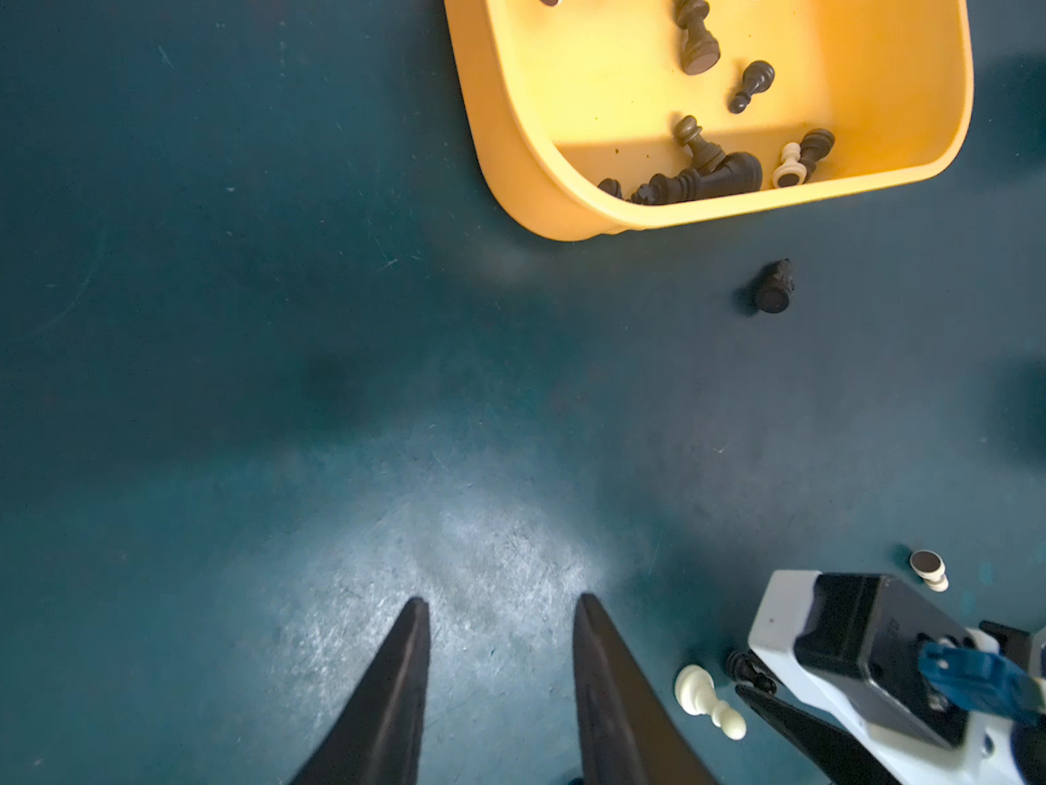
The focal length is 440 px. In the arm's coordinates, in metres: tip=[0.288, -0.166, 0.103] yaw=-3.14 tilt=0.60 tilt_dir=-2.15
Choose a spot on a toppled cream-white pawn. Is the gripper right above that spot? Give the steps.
Toppled cream-white pawn: at (710, 700)
Going straight down, the gripper lands at: (421, 520)
Error right in the image ≈ 0.141 m
Error up in the image ≈ -0.093 m
Image right, in the arm's axes = (cos(yaw), sin(yaw)) = (cos(-3.14), sin(-3.14)) = (-1.000, -0.002)
Image up, in the arm's axes = (-sin(yaw), cos(yaw)) = (0.002, -1.000)
Move = error right · image right + error up · image up = 0.141 · (-1.000, -0.002) + (-0.093) · (0.002, -1.000) = (-0.141, 0.093) m
Goal = tip + move = (0.288, -0.166) + (-0.141, 0.093) = (0.147, -0.073) m
Distance to move = √((-0.141)² + 0.093²) = 0.169 m
Lined up (within 0.02 m)? 0.169 ≥ 0.02, so no
